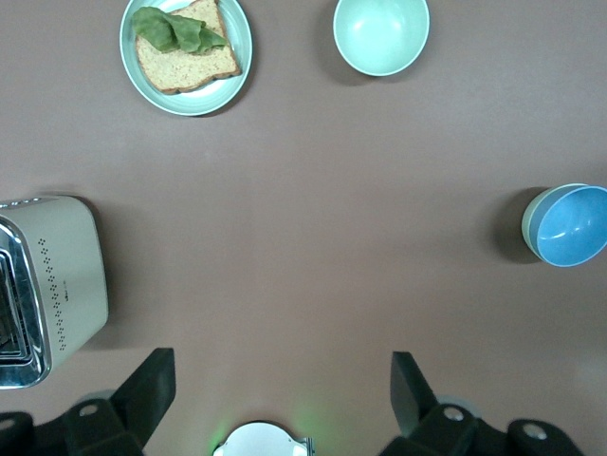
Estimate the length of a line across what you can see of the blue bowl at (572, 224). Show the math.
Physical span ≈ 13.2 cm
Edge pixels: (564, 185), (564, 267)
Span in pixels = 267 - 185 = 82 px
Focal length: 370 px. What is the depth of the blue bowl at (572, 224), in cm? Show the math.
Distance = focal length * physical span / span in pixels = 370 * 13.2 / 82 = 59.6 cm
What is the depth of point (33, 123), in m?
0.60
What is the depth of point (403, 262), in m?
0.65
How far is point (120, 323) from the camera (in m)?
0.68
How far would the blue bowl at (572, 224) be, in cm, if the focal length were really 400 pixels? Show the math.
Distance = focal length * physical span / span in pixels = 400 * 13.2 / 82 = 64.4 cm
